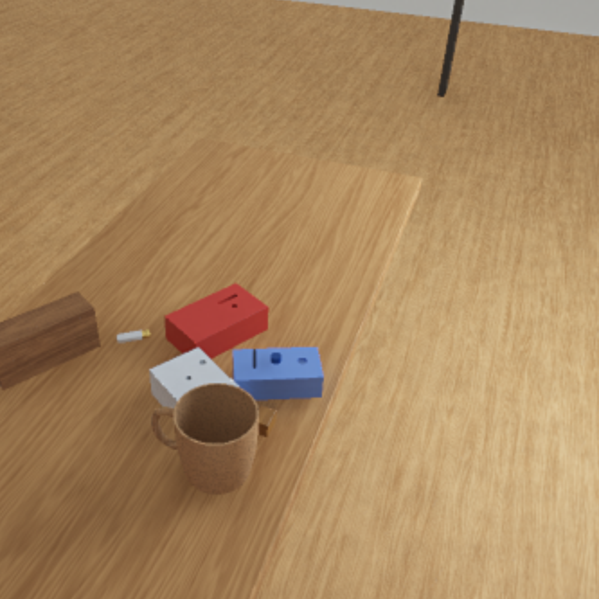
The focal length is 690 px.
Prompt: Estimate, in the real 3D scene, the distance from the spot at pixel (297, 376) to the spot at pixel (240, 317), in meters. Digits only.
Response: 0.14

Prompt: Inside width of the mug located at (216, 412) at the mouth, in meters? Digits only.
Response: 0.09

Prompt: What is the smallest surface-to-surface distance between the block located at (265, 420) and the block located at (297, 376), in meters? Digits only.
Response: 0.03

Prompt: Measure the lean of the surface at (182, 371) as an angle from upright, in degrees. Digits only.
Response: 89

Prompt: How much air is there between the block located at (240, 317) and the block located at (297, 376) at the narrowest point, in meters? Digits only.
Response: 0.04

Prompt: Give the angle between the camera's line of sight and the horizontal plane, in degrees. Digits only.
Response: 37

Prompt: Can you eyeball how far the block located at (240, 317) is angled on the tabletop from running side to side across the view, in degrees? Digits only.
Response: 43

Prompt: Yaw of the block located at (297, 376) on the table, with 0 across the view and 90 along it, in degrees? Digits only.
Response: 7

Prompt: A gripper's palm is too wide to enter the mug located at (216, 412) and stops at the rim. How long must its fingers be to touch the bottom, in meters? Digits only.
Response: 0.09

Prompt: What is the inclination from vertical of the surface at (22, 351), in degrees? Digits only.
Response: 0

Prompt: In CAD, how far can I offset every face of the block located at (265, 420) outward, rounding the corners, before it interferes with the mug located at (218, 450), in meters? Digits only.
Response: 0.03

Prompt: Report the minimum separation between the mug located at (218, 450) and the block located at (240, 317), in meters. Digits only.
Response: 0.14

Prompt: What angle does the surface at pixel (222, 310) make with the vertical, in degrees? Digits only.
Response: 89

